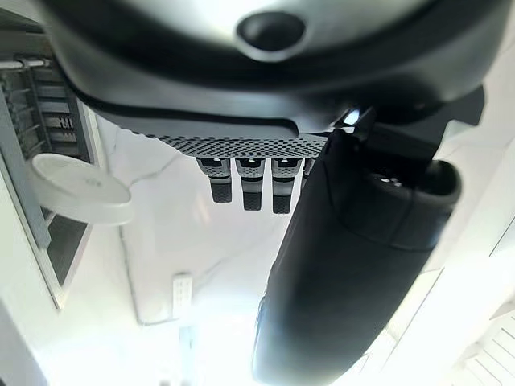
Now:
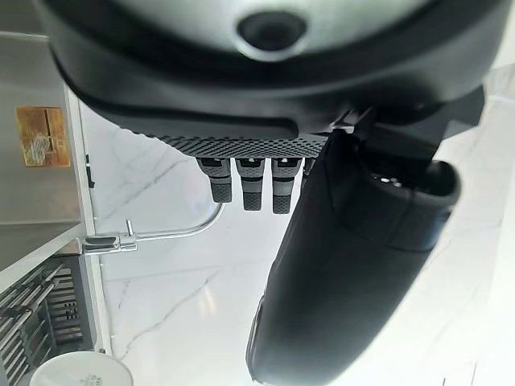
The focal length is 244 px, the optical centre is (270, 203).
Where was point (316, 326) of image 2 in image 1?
on the gripper
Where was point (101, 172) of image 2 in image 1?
out of view
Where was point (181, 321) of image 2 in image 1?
[178, 174]
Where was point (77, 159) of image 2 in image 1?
out of view
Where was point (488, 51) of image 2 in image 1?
on the gripper
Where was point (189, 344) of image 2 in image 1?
[185, 198]
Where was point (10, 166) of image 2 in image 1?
out of view
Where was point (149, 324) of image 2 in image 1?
[147, 170]
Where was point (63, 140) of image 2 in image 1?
out of view
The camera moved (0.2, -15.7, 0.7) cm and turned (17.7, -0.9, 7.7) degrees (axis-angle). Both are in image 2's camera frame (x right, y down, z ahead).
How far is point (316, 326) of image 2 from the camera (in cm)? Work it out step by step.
Match in image 1: it moves with the camera, so can't triangulate
Depth ≈ 6.5 cm
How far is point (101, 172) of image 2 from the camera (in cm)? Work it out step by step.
Match in image 1: out of view, so can't triangulate
Depth ≈ 54.2 cm
